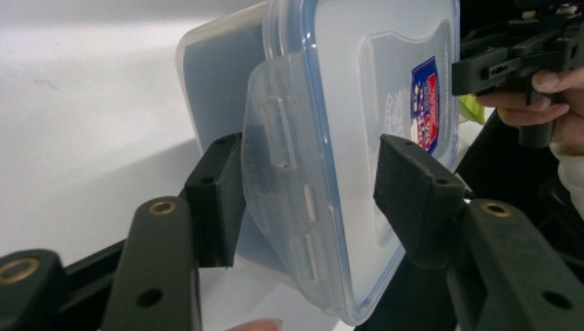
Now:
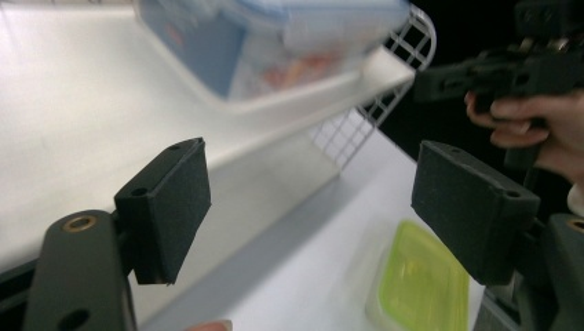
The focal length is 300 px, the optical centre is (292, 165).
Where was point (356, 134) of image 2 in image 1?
out of view
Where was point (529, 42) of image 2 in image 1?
moved
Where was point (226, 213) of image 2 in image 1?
out of view
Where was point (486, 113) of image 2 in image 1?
moved
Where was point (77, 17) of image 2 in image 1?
out of view
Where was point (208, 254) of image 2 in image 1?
out of view
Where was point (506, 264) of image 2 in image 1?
on the gripper
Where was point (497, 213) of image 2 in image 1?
on the gripper
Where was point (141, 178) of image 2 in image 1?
on the gripper
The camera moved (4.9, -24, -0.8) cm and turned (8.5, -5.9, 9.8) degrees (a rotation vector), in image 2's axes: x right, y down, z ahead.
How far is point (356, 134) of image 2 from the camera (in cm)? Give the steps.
Same point in image 1: out of view, so can't triangulate
Depth: about 57.1 cm
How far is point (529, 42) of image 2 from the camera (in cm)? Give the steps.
Same point in image 1: it moved, so can't triangulate
Depth: about 26.3 cm
